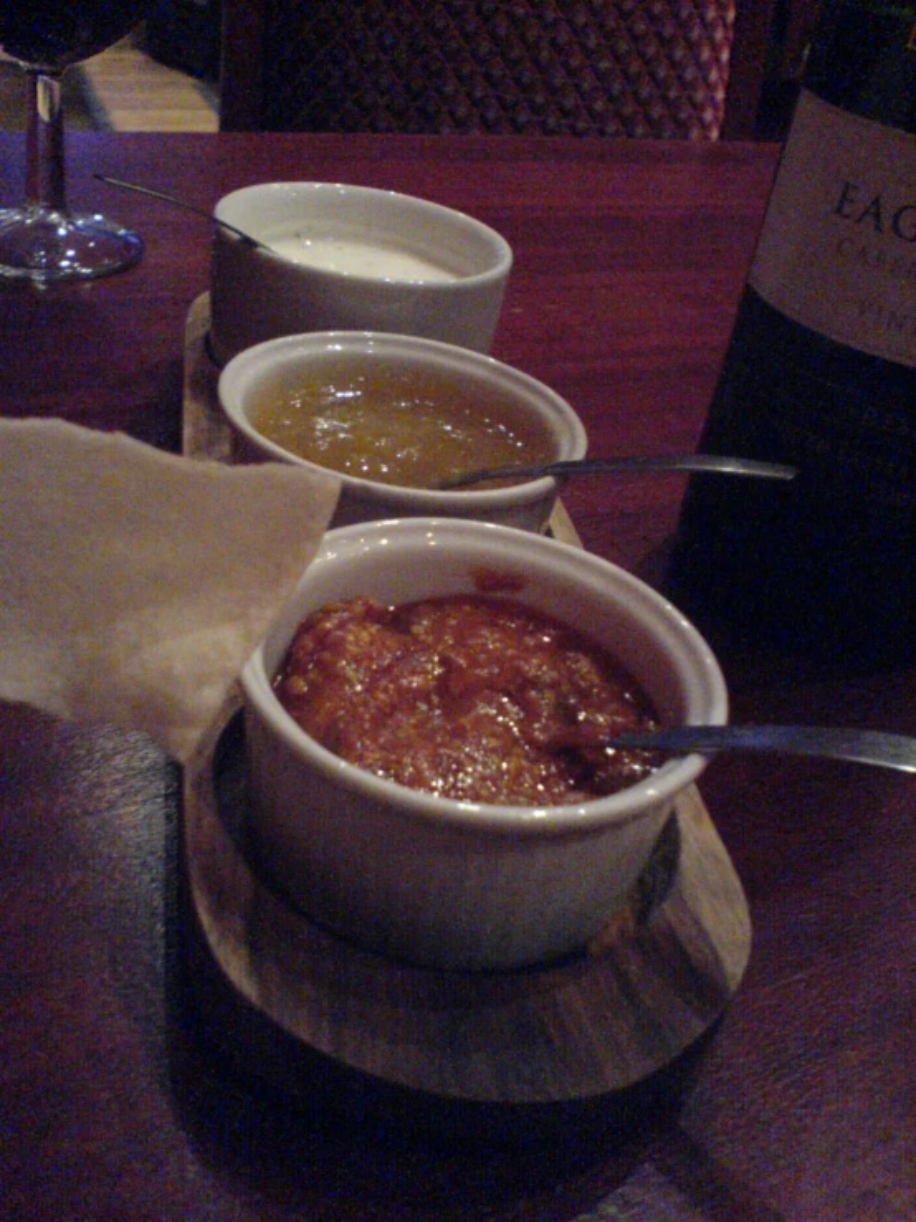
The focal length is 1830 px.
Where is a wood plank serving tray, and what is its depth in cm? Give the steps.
Location: (462, 1012)
Opposite edges: (190, 768), (660, 1065)
Size in the image = sqrt((660 - 190)**2 + (1065 - 768)**2) = 556 px
True size ~ 9.0 cm
Distance = focal length * true size / size in the image = 1830 * 9.0 / 556 = 29.6 cm
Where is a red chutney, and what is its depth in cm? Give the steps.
Location: (465, 700)
Opposite edges: (286, 660), (650, 756)
Size in the image = sqrt((650 - 286)**2 + (756 - 660)**2) = 376 px
True size ~ 6.7 cm
Distance = focal length * true size / size in the image = 1830 * 6.7 / 376 = 32.6 cm
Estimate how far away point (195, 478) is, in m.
0.29
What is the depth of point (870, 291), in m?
0.35
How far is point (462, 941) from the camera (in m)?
0.30
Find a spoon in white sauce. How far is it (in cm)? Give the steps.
Location: (186, 207)
Opposite edges: (95, 174), (271, 247)
Size in the image = sqrt((271 - 95)**2 + (247 - 174)**2) = 191 px
True size ~ 5.4 cm
Distance = focal length * true size / size in the image = 1830 * 5.4 / 191 = 51.7 cm
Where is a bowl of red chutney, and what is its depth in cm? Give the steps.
Location: (467, 739)
Opposite edges: (268, 878), (665, 601)
Size in the image = sqrt((665 - 268)**2 + (878 - 601)**2) = 484 px
True size ~ 8.3 cm
Distance = focal length * true size / size in the image = 1830 * 8.3 / 484 = 31.4 cm
